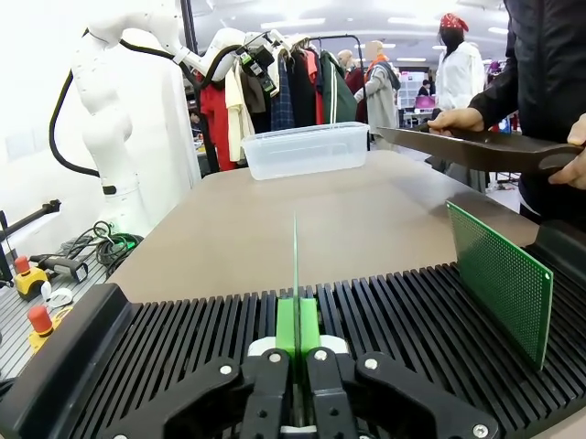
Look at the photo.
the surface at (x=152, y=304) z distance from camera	27.9 cm.
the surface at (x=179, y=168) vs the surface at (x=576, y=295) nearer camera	The surface at (x=576, y=295).
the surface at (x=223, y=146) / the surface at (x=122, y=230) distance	134.0 cm.
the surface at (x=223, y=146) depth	208.3 cm.
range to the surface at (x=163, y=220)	59.2 cm.
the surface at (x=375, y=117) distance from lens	311.6 cm.
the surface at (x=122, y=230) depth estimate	85.3 cm.
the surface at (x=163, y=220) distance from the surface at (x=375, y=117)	294.7 cm.
